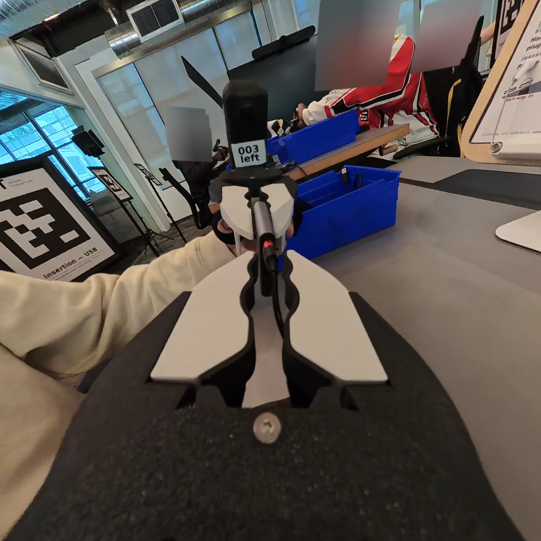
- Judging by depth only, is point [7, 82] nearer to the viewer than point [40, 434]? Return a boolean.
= false
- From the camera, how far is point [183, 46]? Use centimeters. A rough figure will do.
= 391
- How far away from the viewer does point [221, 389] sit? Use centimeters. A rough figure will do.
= 7
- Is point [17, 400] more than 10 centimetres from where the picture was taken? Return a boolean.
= true
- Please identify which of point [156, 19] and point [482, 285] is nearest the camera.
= point [482, 285]
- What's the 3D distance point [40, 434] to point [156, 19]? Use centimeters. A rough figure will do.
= 479
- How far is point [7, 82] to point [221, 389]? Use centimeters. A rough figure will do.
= 451
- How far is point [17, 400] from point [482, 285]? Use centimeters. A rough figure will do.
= 60
